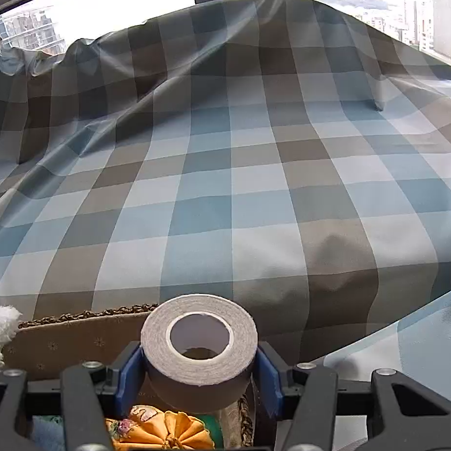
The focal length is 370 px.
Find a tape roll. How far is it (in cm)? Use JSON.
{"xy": [197, 340], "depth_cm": 15.3}
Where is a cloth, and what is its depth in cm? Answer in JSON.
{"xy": [265, 153], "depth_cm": 45.1}
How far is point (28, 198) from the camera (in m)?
0.47
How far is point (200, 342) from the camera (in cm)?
15.3
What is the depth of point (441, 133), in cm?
41.1
